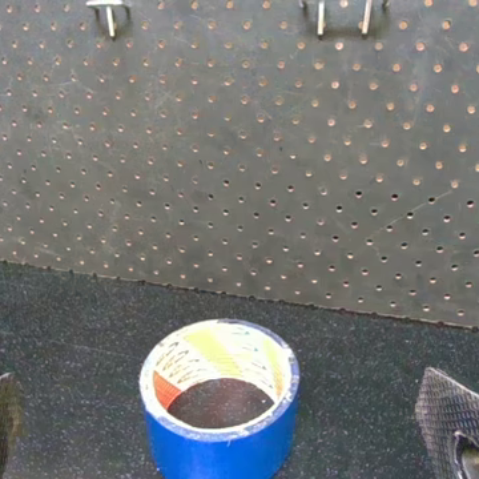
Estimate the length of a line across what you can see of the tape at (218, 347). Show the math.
True size ≈ 8.1 cm
Edge pixels: (143, 399), (296, 399)
Size in the image = 296 - 143 = 153 px
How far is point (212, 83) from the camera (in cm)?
31.9
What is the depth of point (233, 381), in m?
0.301
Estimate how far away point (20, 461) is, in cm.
25.5
